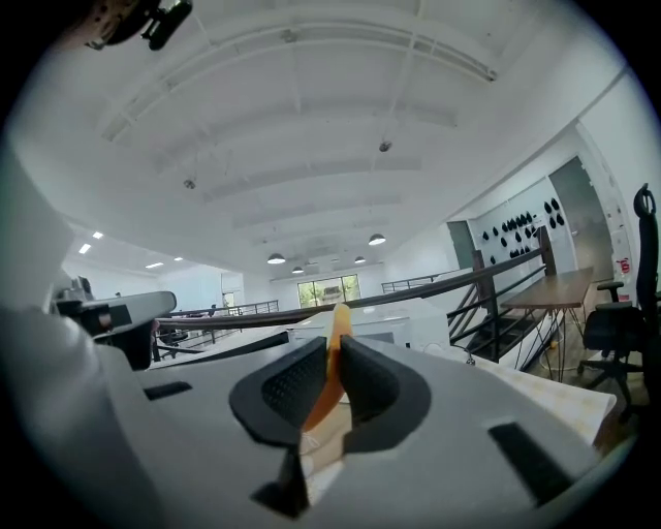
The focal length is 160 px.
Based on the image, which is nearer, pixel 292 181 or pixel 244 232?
pixel 292 181

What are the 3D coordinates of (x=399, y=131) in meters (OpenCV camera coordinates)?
(1.257, -2.408, 2.310)

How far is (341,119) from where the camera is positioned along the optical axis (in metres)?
1.906

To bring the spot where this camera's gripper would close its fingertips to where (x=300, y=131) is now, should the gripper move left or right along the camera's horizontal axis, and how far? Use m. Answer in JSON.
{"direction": "left", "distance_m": 0.541}

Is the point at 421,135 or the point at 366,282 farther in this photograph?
the point at 366,282

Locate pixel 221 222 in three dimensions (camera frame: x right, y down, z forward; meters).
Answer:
(-3.369, -1.107, 4.062)

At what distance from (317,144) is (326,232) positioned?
343.8cm

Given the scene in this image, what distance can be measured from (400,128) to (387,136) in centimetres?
28.7

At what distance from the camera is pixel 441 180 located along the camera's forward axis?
2.842 meters

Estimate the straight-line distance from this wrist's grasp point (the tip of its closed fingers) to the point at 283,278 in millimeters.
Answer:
7620

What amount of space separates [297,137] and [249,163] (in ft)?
3.631

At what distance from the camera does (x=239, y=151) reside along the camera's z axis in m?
2.215

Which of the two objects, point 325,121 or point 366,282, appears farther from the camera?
point 366,282

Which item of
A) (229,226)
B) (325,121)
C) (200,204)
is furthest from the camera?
(229,226)

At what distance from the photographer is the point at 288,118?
1.782m

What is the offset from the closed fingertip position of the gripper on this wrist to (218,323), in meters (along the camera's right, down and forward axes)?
(-0.739, 0.371, 0.731)

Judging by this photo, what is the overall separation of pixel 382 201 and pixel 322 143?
2.900 m

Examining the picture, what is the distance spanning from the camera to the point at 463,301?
7.702 ft

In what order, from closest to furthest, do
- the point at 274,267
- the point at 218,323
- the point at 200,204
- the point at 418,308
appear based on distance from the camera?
1. the point at 418,308
2. the point at 218,323
3. the point at 200,204
4. the point at 274,267

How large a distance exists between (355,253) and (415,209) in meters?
3.645

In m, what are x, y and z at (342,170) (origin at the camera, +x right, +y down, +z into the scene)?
(0.226, -2.040, 3.305)

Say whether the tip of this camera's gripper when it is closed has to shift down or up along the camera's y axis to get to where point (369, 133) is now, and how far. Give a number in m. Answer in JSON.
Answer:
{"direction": "up", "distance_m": 2.361}

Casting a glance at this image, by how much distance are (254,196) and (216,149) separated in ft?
5.530

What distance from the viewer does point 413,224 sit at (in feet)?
14.773

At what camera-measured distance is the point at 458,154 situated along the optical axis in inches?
84.97

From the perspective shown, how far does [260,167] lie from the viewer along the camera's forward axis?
2.774 metres

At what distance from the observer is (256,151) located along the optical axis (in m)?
2.341
